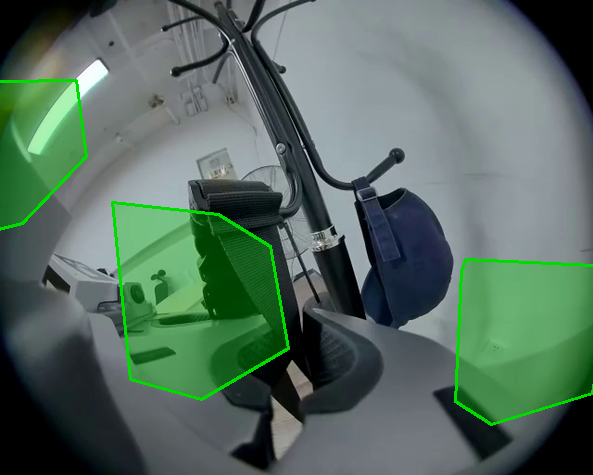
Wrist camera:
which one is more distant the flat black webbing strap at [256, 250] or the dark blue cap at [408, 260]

the dark blue cap

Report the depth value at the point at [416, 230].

about 130 millimeters

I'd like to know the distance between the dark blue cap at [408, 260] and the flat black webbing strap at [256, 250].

about 161 millimeters

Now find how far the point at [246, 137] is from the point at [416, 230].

about 2576 millimeters

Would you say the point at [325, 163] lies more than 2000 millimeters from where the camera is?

no

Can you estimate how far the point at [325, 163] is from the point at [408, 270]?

about 800 millimeters

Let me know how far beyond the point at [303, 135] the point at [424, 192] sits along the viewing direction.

about 198 millimeters

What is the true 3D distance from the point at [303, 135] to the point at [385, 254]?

about 175 millimeters

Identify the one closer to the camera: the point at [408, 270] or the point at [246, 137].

the point at [408, 270]

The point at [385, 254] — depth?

about 139 millimeters

